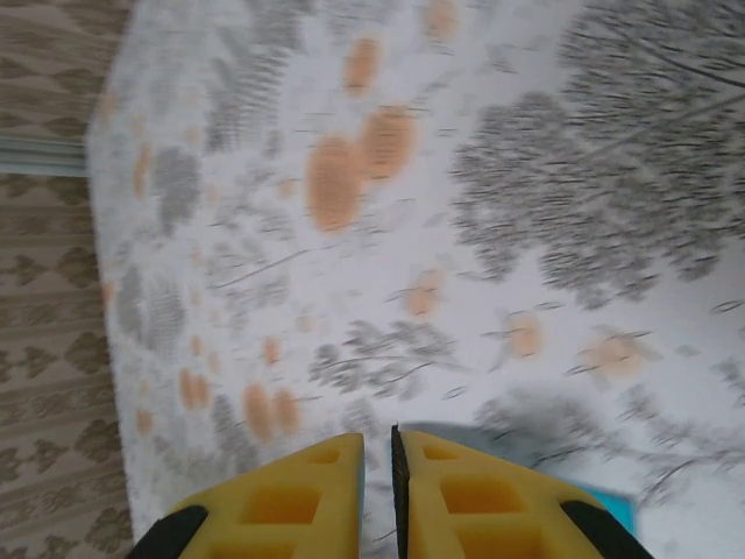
How far are the gripper fingertips from the sheet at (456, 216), in centimeters? Number only.
9.8
